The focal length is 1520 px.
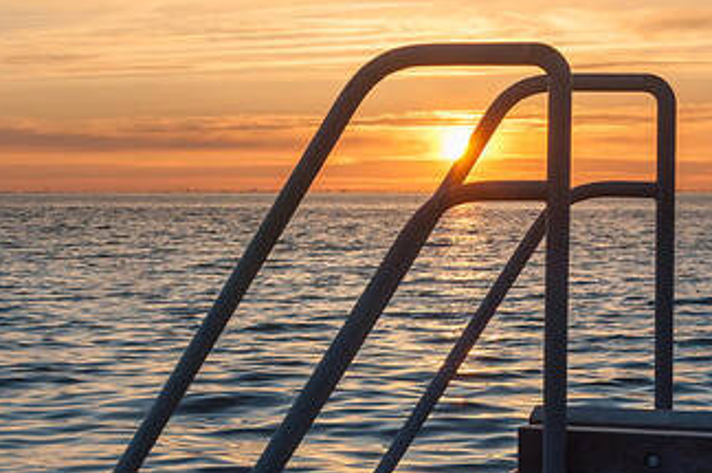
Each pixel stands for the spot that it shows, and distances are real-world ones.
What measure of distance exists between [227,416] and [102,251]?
52.4 meters

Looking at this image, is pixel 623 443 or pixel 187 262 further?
pixel 187 262

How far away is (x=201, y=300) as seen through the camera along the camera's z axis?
3392 cm

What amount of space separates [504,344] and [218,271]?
26.6 meters

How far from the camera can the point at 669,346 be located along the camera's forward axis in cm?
363

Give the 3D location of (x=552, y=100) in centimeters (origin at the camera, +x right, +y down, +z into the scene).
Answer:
(34, -23, 262)

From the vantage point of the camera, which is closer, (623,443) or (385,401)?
(623,443)

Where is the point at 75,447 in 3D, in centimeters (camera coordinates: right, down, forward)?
(-229, 173, 1241)

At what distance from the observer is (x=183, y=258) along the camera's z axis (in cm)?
5889

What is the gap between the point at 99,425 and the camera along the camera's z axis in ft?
45.1

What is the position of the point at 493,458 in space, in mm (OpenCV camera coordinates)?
(1021, 1654, 11440)

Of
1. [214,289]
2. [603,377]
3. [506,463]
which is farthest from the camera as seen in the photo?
[214,289]

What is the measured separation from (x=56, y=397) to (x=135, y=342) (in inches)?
271

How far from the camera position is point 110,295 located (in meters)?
35.0

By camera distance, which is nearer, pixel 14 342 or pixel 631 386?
pixel 631 386

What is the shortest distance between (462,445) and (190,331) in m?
13.4

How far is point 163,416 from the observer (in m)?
2.73

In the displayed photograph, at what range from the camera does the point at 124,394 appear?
16077 millimetres

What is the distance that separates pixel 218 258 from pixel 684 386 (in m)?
42.7

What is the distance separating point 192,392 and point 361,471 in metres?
5.73

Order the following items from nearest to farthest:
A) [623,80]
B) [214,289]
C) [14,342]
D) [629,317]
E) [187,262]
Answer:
[623,80] → [14,342] → [629,317] → [214,289] → [187,262]

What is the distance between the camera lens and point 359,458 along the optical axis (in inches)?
450

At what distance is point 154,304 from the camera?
105 feet
